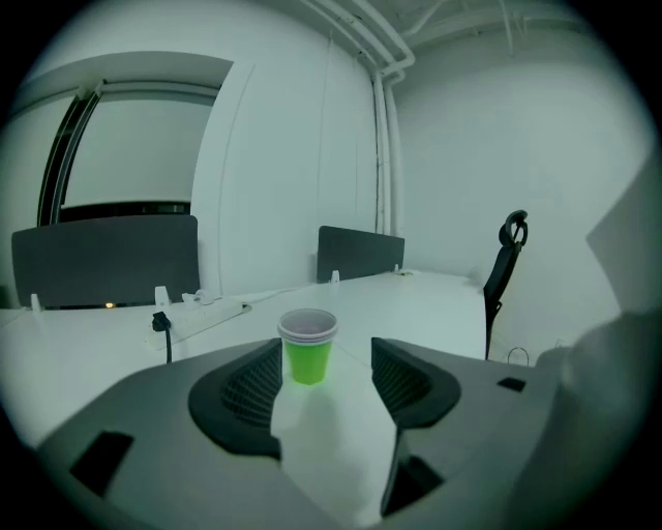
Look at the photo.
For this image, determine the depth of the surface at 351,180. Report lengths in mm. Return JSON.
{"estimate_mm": 883}
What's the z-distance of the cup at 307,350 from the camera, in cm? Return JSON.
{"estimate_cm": 15.4}
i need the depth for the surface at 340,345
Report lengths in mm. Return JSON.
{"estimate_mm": 262}
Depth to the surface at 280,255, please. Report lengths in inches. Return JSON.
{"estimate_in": 25.2}
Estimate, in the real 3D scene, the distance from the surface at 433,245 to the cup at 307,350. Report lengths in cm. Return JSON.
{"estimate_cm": 128.7}
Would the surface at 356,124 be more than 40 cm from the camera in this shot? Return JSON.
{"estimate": true}
